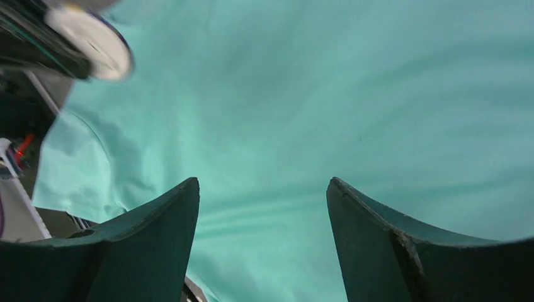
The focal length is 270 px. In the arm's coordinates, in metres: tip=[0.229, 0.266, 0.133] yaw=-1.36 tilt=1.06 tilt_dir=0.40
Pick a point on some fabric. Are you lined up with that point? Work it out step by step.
Fabric: at (286, 94)
Where the gripper would land if lowered vertically: (302, 186)
Error right in the picture ≈ -0.014 m
Error up in the picture ≈ 0.091 m
Picture right, in the arm's axes = (cos(yaw), sin(yaw)) = (cos(-1.36), sin(-1.36)) = (0.209, -0.978)
Picture up, in the arm's axes = (-sin(yaw), cos(yaw)) = (0.978, 0.209)
Move = error right × picture right + error up × picture up = -0.014 × (0.209, -0.978) + 0.091 × (0.978, 0.209) = (0.086, 0.033) m
Target = tip + move = (0.229, 0.266) + (0.086, 0.033) = (0.315, 0.299) m
Length of the move = √(0.086² + 0.033²) = 0.092 m
Lined up (within 0.02 m)? 0.092 ≥ 0.02, so no
